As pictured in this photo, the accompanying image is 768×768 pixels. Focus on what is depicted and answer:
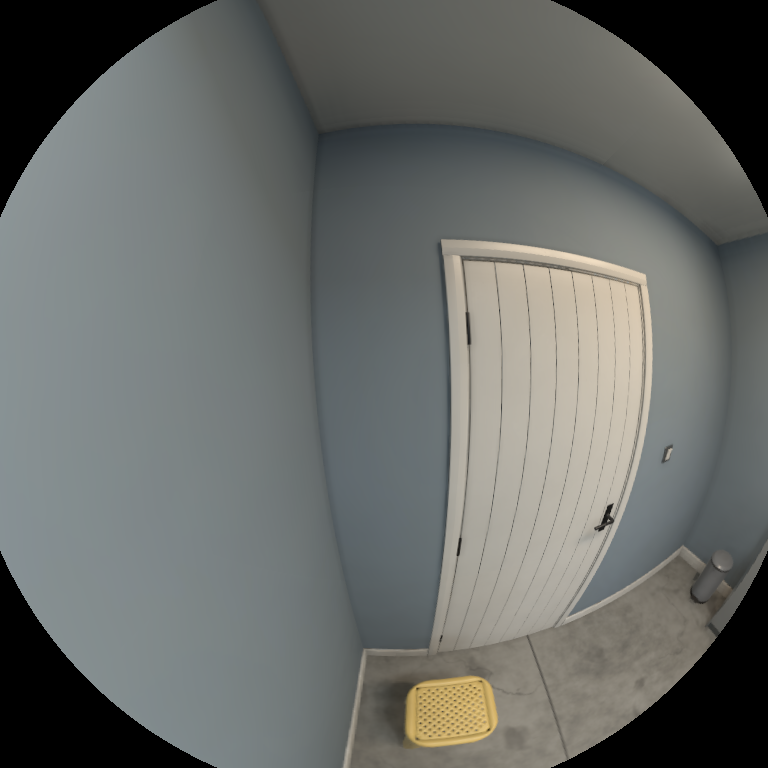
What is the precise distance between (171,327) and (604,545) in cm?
163.7

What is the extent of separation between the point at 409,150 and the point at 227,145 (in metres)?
0.644

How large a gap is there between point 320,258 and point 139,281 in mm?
575

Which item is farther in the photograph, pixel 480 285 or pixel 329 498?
pixel 329 498

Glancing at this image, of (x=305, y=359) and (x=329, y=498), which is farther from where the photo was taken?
(x=329, y=498)

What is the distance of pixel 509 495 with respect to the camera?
0.710 meters

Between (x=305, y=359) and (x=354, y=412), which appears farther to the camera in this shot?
(x=354, y=412)

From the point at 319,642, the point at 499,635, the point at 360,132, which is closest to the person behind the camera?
the point at 319,642

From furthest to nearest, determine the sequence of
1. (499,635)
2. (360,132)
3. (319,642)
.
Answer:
(499,635) > (360,132) > (319,642)

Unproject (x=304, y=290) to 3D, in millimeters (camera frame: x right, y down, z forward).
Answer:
(-214, -252, 626)

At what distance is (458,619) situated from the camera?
0.811 metres

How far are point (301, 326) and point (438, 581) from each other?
103.9 cm

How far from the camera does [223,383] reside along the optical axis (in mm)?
308

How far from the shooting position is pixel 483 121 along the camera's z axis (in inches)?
19.90

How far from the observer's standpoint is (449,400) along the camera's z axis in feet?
2.244

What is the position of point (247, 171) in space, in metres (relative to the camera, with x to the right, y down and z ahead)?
(-0.244, -0.380, 0.290)

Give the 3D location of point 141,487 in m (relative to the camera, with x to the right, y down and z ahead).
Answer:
(-0.235, 0.100, 0.148)

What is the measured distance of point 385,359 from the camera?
682 millimetres

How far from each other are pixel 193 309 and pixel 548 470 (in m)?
0.988

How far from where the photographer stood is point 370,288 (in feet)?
2.167

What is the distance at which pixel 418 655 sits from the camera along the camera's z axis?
2.833 ft

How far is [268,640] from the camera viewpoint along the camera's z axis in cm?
25.3

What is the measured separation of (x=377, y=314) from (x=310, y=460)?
43.2cm
